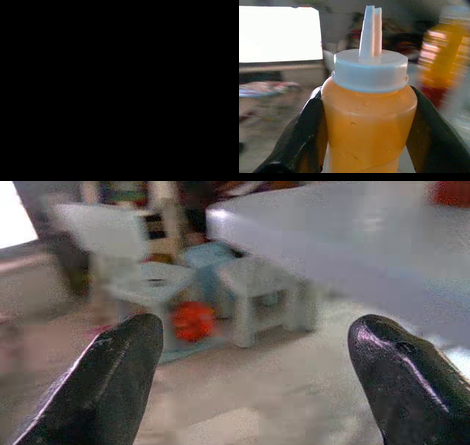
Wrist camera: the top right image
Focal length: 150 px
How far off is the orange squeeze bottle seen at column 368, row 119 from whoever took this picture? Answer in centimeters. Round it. 6
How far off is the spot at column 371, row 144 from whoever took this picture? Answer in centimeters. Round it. 7
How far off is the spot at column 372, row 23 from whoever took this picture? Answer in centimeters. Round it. 6
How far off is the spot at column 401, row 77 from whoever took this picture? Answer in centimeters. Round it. 6
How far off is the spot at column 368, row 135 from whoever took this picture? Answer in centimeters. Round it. 6
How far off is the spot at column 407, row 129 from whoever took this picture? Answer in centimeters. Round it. 7
